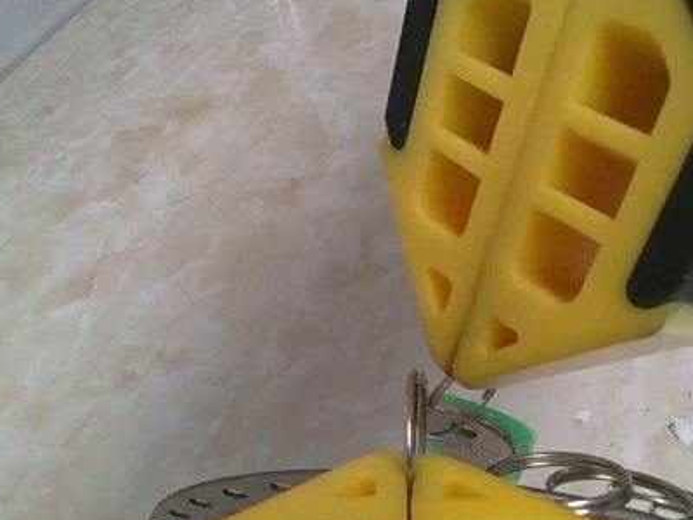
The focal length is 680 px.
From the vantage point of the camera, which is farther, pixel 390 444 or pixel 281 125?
pixel 281 125

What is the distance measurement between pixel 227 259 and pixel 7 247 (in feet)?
0.56

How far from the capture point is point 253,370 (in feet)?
1.20

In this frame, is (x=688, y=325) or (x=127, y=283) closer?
(x=688, y=325)

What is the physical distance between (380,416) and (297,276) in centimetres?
10.4

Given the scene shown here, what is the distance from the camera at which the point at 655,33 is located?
0.219ft

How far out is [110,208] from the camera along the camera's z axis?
1.565ft

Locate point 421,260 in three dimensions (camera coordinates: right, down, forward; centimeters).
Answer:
(1.1, 0.0, 10.1)

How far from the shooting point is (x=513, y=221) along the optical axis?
0.282 ft

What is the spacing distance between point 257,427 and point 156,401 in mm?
62

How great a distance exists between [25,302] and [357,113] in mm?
245

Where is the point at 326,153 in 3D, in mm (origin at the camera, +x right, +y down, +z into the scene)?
(-13, -71, 453)

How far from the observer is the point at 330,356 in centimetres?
35.7

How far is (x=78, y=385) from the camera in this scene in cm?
39.1

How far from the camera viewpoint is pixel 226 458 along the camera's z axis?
0.34 m

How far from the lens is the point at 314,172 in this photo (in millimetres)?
444

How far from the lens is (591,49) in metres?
0.07

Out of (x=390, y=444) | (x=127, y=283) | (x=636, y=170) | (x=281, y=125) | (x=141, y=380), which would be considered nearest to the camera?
(x=636, y=170)

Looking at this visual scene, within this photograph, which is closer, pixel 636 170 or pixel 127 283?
pixel 636 170

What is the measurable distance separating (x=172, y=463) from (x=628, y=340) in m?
0.31

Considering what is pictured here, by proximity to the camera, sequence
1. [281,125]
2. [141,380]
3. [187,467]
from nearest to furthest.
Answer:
1. [187,467]
2. [141,380]
3. [281,125]

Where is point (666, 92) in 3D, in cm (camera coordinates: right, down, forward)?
(3.6, -1.9, 7.3)
